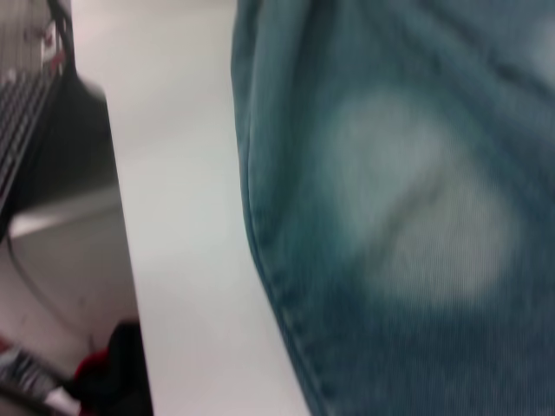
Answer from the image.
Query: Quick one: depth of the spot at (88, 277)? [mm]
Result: 819 millimetres
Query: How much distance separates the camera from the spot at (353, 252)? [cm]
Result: 30.6 centimetres
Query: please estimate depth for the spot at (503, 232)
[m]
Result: 0.293 metres
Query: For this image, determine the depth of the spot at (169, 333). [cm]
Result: 30.8 centimetres
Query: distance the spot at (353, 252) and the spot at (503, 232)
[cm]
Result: 8.3 centimetres
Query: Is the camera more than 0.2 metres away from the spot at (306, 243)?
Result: yes
